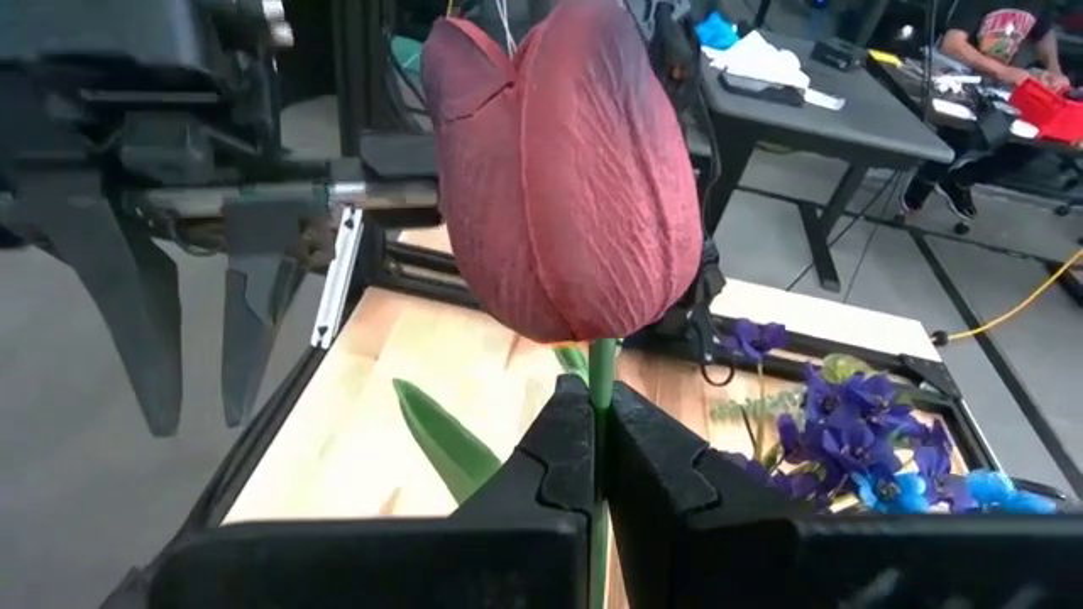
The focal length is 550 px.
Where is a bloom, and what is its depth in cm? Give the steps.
Location: (567, 170)
Endpoints: (439, 193), (688, 152)
Apparent size = sqrt((688 - 439)^2 + (193 - 152)^2) = 252 px
Physical size: about 3.8 cm
Distance = focal length * physical size / apparent size = 550 * 3.8 / 252 = 8.3 cm
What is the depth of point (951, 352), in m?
2.165
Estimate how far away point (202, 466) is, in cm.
129.9
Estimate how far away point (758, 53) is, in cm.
107.6
